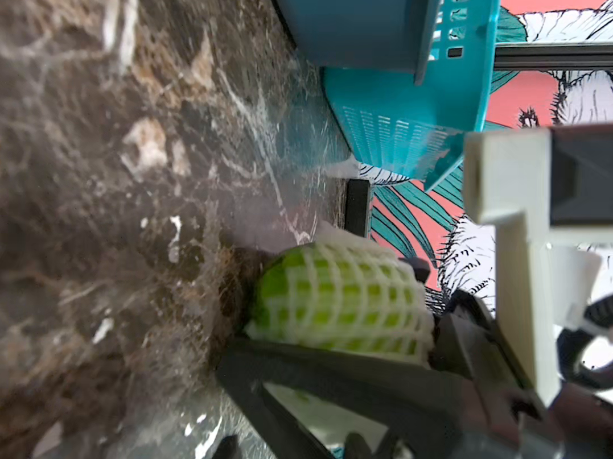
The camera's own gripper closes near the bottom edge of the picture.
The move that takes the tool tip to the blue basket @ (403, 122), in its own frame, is 8.2 cm to the right, 3.3 cm up and 21.7 cm forward.
